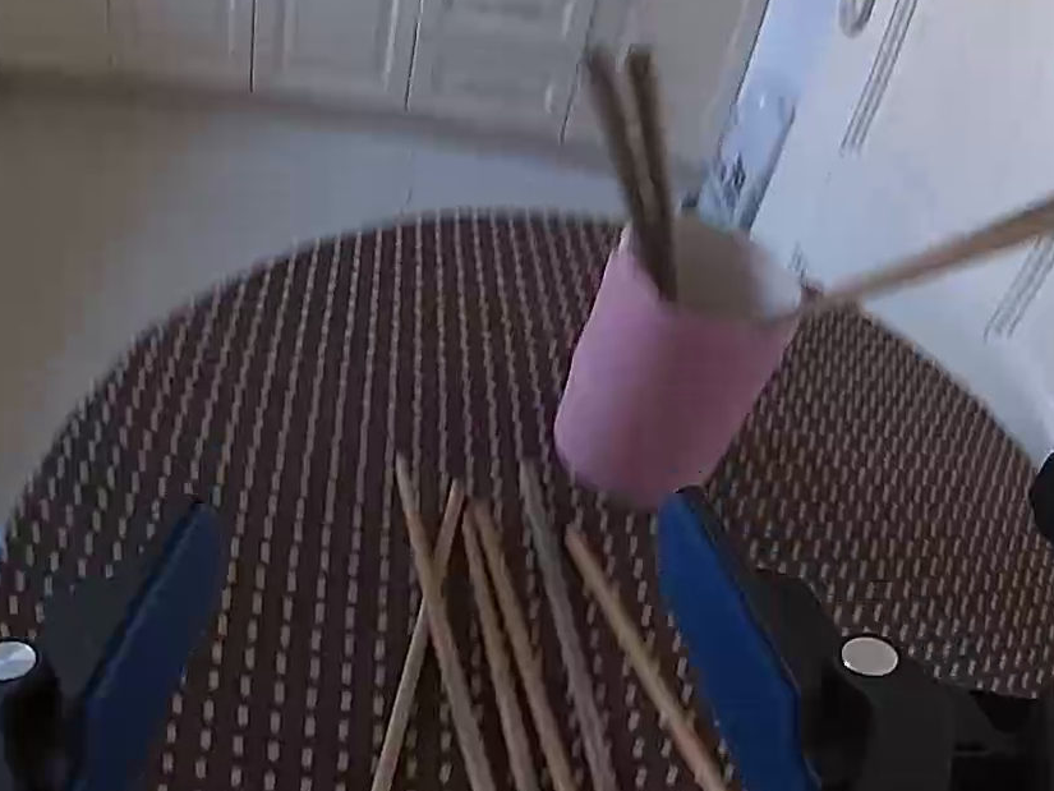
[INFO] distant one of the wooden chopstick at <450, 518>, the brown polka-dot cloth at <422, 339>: The brown polka-dot cloth.
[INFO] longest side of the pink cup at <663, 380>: 12.3 cm.
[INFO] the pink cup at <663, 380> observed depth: 28.6 cm.
